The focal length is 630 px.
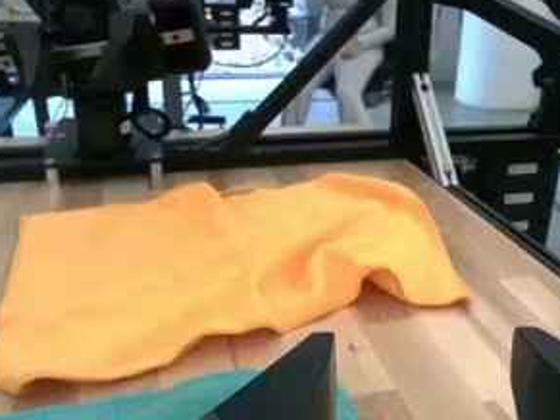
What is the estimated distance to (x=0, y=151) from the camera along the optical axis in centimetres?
73.7

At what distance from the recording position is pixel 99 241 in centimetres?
54.7

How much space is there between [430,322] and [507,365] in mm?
66

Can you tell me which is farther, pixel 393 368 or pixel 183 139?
pixel 183 139

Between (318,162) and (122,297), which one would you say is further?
(318,162)

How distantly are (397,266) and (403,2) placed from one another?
38.1 cm

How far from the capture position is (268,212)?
0.59 metres

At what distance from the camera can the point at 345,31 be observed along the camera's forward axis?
71.5cm

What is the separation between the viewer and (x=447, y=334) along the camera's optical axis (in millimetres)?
416

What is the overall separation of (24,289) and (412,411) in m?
0.29

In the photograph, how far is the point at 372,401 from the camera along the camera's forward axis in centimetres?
35.3

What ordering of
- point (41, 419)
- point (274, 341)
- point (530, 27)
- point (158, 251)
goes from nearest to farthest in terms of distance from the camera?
point (41, 419), point (274, 341), point (158, 251), point (530, 27)

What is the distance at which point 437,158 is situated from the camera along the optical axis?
72.3 centimetres

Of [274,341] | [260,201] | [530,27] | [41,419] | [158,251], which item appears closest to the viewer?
[41,419]

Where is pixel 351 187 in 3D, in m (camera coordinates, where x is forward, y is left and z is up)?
(0.611, -0.071, 0.021)

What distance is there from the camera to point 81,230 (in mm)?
562

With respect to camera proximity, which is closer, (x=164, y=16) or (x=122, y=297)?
(x=122, y=297)

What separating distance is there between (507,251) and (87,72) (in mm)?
397

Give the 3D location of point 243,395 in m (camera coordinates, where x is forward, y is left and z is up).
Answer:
(0.079, 0.004, -0.024)

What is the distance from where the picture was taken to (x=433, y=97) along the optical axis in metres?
0.76

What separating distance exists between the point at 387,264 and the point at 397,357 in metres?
0.09

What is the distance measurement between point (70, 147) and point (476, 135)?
0.49 metres

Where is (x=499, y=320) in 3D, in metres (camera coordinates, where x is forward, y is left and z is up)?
(0.430, -0.159, -0.080)
